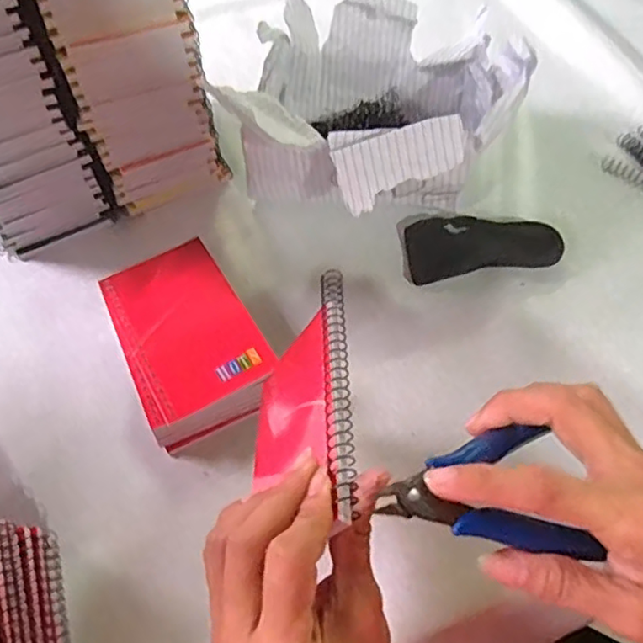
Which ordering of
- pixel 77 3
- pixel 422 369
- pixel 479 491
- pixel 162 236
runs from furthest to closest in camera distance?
1. pixel 162 236
2. pixel 422 369
3. pixel 77 3
4. pixel 479 491

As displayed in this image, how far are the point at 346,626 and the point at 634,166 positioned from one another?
0.464 metres

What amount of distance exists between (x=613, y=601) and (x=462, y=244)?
12.09 inches

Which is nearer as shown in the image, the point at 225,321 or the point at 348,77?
the point at 225,321

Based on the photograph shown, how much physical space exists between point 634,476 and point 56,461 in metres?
0.347

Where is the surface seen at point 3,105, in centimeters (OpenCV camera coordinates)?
(-21.3, -14.5, 40.7)

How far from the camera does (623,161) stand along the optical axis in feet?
1.744

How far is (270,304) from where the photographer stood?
1.557ft

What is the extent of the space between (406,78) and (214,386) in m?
0.323

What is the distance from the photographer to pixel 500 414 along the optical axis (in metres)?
0.275

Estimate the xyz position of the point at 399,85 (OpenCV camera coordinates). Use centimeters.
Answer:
(6.9, -20.9, 53.7)

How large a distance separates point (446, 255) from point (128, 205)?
269 millimetres

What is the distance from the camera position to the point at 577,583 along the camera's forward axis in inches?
9.33

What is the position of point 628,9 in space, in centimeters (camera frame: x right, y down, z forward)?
(33.5, -34.1, 66.4)

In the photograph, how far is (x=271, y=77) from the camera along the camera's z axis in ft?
1.602

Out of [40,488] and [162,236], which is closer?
[40,488]

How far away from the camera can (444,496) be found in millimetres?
243

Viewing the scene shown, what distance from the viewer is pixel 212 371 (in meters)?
0.400

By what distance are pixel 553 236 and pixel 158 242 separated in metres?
0.320

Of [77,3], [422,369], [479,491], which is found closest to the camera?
[479,491]

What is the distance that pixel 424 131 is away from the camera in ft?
1.345

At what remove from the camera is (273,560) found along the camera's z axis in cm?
22.6

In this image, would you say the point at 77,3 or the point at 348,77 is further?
the point at 348,77
